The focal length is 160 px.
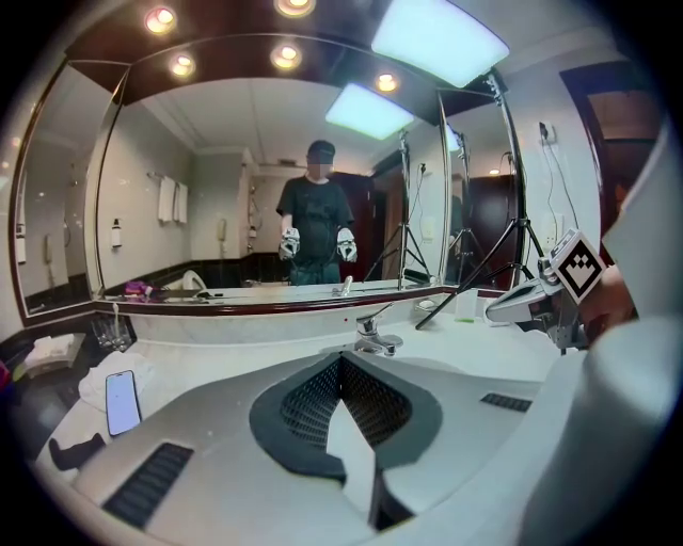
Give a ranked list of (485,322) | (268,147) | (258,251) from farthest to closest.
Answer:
(258,251)
(268,147)
(485,322)

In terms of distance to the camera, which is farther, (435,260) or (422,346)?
(435,260)

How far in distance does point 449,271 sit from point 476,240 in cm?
24.7

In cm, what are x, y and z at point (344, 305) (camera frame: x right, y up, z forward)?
(1.3, -10.8, 49.5)

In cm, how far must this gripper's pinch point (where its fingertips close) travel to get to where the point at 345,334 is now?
43.8

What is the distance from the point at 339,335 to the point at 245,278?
5.573 feet

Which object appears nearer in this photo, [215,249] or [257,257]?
[215,249]

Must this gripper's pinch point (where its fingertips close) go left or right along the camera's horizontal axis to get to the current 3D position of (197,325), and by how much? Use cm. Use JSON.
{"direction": "left", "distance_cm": 42.4}

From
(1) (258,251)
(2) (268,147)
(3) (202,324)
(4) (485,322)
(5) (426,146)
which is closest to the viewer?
(3) (202,324)

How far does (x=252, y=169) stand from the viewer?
1607 millimetres

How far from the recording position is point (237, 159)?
1.400 metres

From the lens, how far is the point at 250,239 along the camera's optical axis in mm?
1842

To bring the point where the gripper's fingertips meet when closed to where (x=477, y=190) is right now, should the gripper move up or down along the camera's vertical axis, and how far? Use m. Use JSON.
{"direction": "up", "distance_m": 0.519}

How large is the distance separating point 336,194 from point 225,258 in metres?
1.380

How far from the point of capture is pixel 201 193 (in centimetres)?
130.0

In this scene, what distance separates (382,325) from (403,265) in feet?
1.143

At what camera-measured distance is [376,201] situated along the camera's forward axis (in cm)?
196.7

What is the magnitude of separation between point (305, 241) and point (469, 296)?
0.988 metres

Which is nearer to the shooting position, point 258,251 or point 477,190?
point 477,190

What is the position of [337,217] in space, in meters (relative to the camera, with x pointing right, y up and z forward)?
(-0.016, 0.396, 1.143)

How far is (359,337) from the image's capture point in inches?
16.61

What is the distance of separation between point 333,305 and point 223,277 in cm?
169.8

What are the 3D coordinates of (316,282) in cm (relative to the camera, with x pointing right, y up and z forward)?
(-17.3, -8.2, 117.4)

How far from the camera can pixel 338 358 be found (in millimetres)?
98

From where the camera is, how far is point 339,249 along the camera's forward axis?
3.099 ft

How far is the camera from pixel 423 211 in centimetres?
104.0

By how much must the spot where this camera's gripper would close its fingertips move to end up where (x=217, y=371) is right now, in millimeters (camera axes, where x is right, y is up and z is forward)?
(-313, -198, 194)
